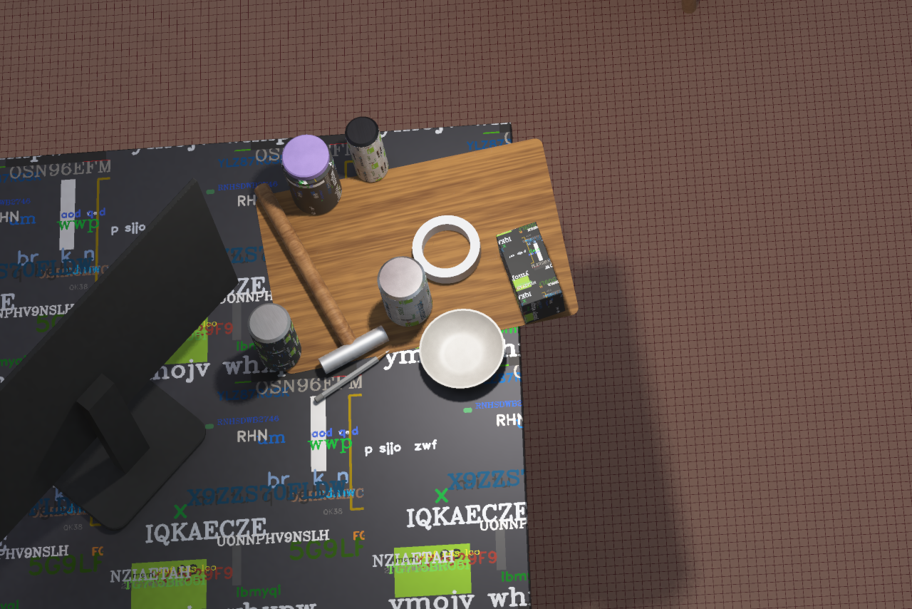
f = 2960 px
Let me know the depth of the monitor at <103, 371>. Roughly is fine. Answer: From the look of it, the monitor at <103, 371> is 4.3 metres from the camera.
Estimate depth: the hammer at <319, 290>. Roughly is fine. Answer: The range from the camera to the hammer at <319, 290> is 4.6 metres.
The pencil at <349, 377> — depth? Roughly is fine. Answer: From the lens, the pencil at <349, 377> is about 4.5 metres away.
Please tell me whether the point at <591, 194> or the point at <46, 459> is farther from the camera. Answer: Of the two, the point at <591, 194> and the point at <46, 459>, the farther is the point at <591, 194>.
